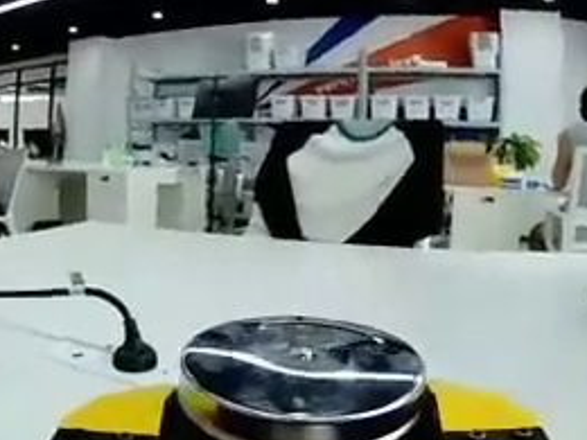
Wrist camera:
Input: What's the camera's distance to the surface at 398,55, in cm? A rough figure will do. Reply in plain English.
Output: The distance between the lens and the surface at 398,55 is 480 centimetres.
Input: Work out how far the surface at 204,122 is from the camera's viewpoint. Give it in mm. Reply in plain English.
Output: The distance from the camera to the surface at 204,122 is 3770 millimetres.
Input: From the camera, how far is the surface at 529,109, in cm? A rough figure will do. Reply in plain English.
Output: Relative to the camera, the surface at 529,109 sits at a depth of 426 centimetres.
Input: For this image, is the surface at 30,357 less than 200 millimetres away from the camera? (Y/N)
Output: N
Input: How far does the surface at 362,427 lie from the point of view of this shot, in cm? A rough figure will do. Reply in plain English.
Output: Measured from the camera, the surface at 362,427 is 9 centimetres away.
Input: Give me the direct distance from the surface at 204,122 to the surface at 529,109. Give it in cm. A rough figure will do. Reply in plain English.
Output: Measured point to point, the surface at 204,122 and the surface at 529,109 are 314 centimetres apart.
